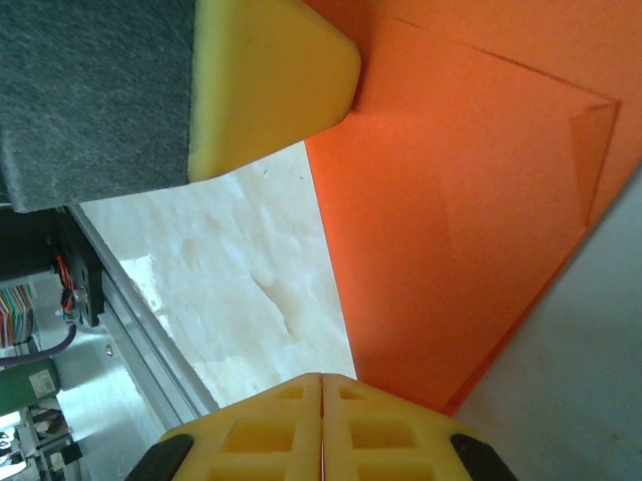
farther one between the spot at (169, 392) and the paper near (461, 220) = The spot at (169, 392).
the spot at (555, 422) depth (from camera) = 7.2 centimetres.
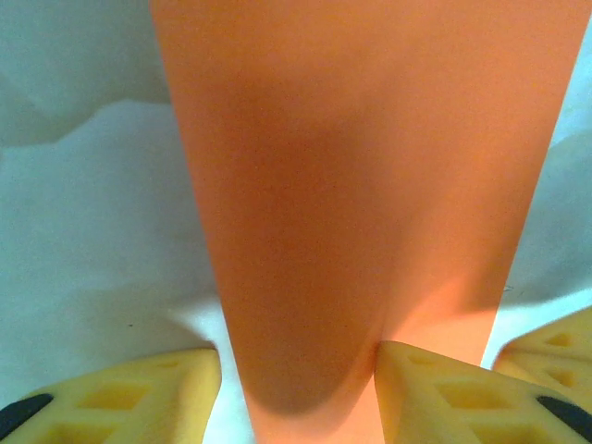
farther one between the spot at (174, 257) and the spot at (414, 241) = The spot at (414, 241).
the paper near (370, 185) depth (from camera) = 7.9 centimetres.
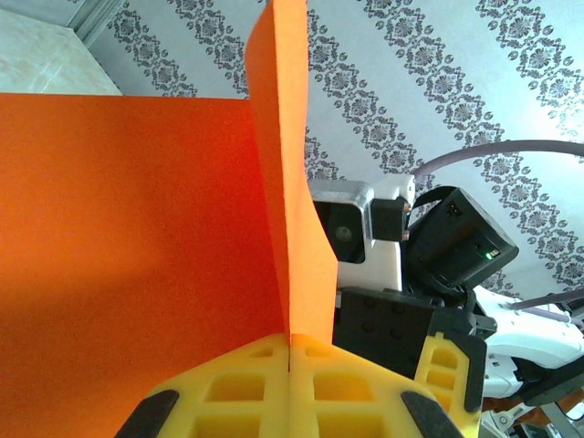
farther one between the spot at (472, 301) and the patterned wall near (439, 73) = The patterned wall near (439, 73).
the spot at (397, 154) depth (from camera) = 67.1 centimetres.
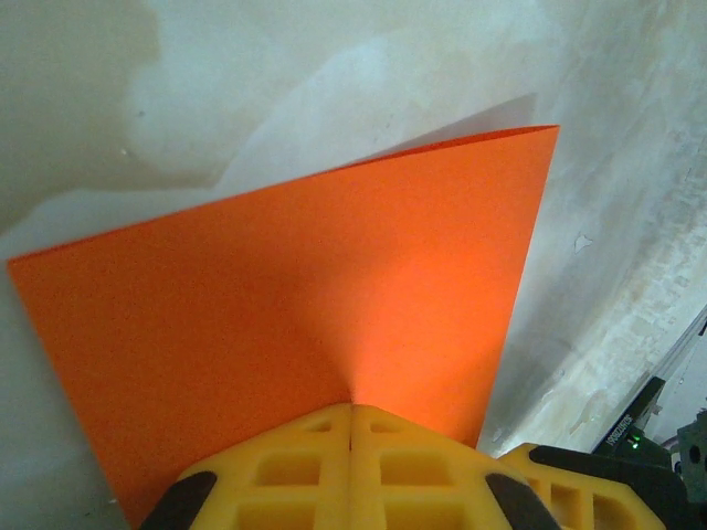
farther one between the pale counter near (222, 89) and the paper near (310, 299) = The paper.
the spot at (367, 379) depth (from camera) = 9.2 centimetres.
